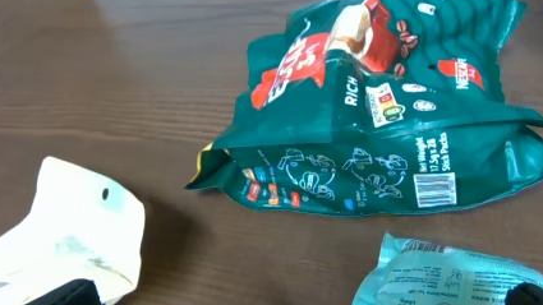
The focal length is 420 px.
Of point (344, 41) and point (49, 9), the more distant from the viewpoint is point (49, 9).
In the comparison between point (157, 231) and point (307, 148), the closer to the camera is point (307, 148).
Checking point (428, 204) against point (492, 12), the one with less depth is point (428, 204).
Point (428, 204) and point (49, 9) are 24.7 in apart.
Along the camera's viewing axis, point (504, 186) is 9.3 in out.
